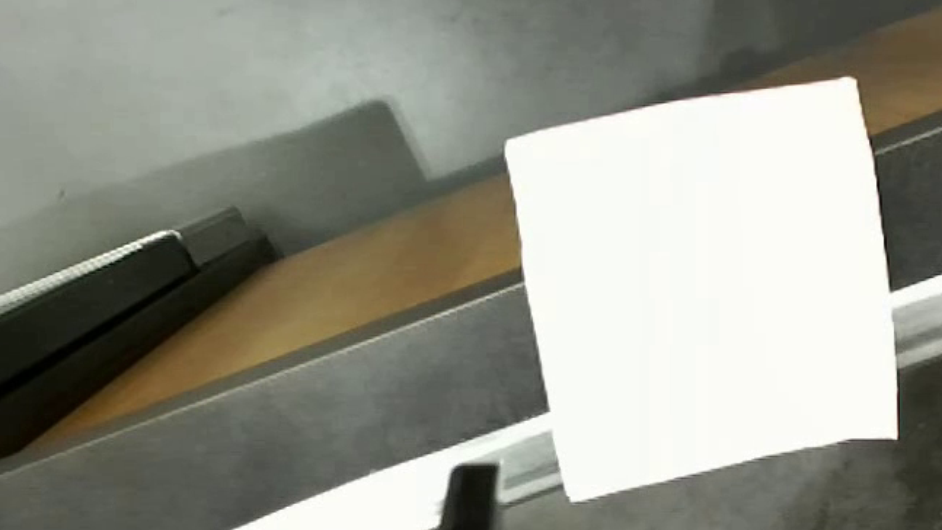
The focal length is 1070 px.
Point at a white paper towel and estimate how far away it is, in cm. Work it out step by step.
Location: (696, 201)
Opposite edges: (677, 102), (743, 461)
Size in the image = √((743 - 677)² + (461 - 102)²) = 365 px
True size ≈ 15.0 cm
Distance from the camera = focal length · true size / size in the image = 1070 · 15.0 / 365 = 44.0 cm
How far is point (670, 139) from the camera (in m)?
0.425
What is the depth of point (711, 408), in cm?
44.5
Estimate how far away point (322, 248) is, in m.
1.174
